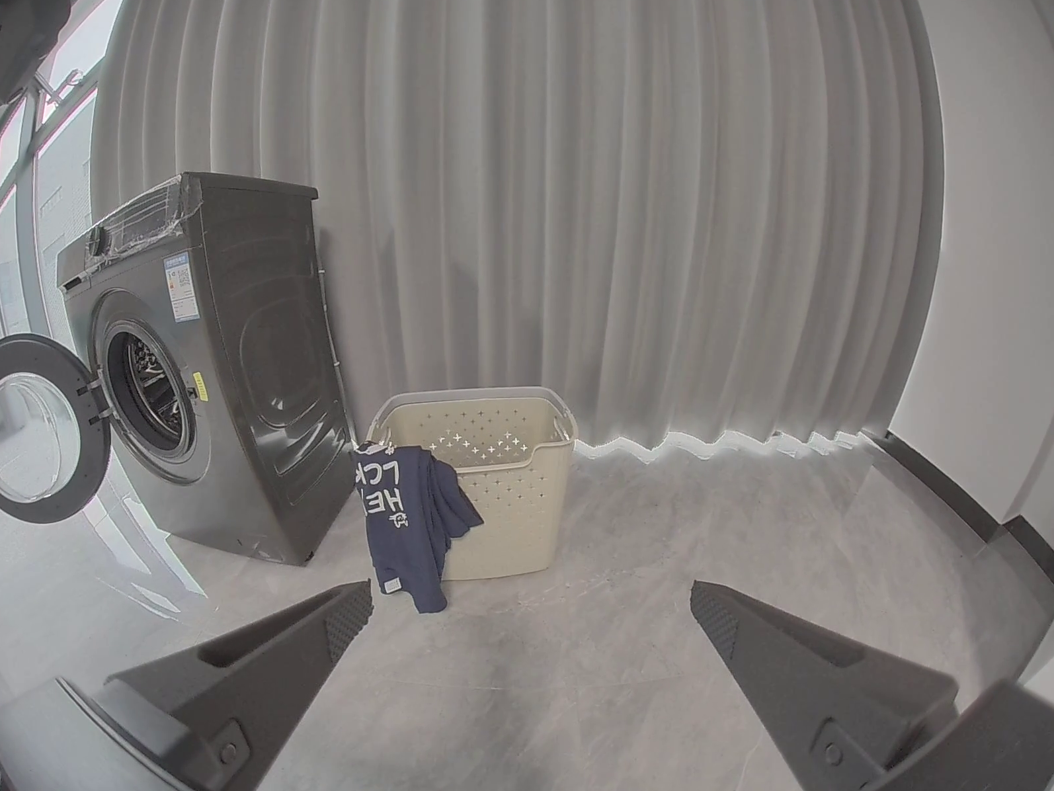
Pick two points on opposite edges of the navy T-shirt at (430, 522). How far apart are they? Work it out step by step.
Real size ≈ 20.3 cm
Endpoints: (366, 535), (479, 513)
Size in pixels = √((479 − 366)² + (535 − 513)²) = 115 px
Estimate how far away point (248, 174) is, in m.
0.71
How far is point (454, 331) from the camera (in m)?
1.03
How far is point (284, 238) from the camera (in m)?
0.59
